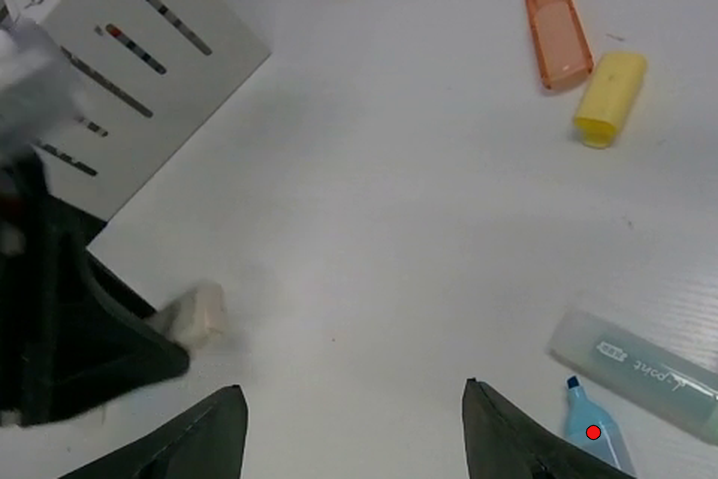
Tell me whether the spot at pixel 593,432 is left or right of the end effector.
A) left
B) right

B

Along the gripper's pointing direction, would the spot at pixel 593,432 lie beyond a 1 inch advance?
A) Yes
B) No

A

